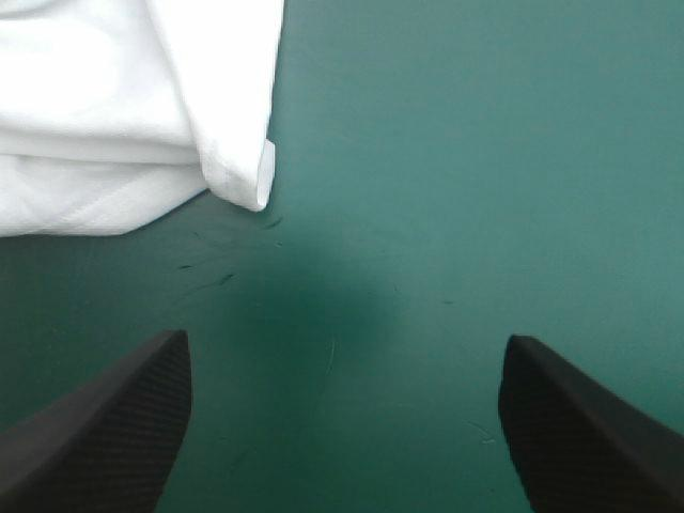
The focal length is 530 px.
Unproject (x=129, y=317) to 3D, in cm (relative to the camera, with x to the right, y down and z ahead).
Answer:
(-9.3, 3.8, 23.3)

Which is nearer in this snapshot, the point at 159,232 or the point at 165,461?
the point at 165,461

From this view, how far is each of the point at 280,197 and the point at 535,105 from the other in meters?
0.131

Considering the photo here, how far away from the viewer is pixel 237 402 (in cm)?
23.6

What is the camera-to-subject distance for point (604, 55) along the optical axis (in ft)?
0.859

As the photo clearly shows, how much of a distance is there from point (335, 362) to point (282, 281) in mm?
44

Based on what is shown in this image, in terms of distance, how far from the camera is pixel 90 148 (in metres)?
0.229

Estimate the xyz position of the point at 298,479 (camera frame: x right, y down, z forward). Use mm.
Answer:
(-19, 111, 237)

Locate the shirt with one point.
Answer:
[231,159]

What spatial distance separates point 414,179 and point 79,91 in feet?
0.503

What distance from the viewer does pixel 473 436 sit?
0.246 metres

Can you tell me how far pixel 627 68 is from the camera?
0.861ft

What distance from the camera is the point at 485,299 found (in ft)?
0.819

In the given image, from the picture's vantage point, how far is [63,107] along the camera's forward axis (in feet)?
0.754

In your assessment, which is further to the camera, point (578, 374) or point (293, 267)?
point (293, 267)

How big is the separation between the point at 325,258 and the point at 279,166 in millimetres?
48

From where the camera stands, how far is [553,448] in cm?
9.7

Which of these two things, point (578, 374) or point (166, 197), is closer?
point (578, 374)
